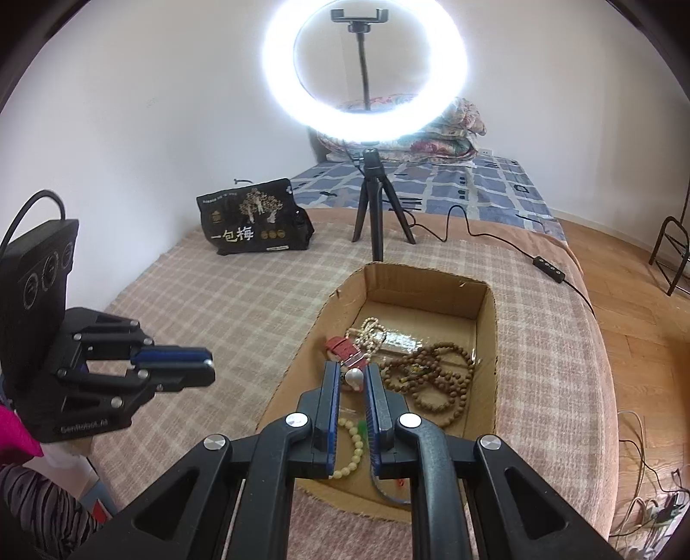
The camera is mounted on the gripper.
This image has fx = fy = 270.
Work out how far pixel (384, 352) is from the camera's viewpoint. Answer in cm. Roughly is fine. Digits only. 30
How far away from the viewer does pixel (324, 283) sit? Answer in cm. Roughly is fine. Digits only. 42
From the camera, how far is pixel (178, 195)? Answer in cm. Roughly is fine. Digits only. 62
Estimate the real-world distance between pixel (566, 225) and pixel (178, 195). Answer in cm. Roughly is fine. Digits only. 191
